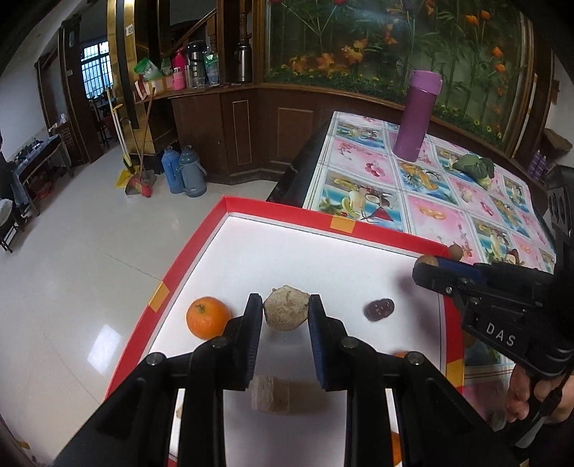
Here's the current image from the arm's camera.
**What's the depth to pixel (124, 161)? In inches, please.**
Estimated at 64.2 in.

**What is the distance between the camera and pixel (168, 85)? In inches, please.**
The depth is 46.2 in.

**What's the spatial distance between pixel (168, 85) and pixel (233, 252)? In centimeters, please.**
Best guess: 173.5 cm.

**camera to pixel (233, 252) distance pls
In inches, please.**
Depth: 8.7 in.

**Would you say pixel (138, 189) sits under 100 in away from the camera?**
yes

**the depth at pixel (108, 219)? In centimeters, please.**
Roughly 134.5 cm from the viewpoint.

